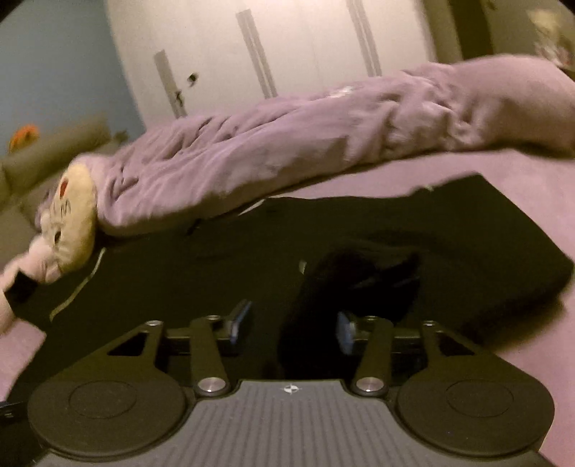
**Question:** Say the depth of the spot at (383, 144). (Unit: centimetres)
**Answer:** Around 44.1 centimetres.

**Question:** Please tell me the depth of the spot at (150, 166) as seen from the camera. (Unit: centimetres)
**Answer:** I'd estimate 58.5 centimetres.

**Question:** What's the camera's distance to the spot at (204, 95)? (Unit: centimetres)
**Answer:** 187.1 centimetres.

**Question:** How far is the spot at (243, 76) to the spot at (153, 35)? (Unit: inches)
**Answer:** Best guess: 38.2 inches.

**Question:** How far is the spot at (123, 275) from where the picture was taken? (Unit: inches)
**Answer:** 14.8 inches.

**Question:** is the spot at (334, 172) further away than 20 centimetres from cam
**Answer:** Yep.

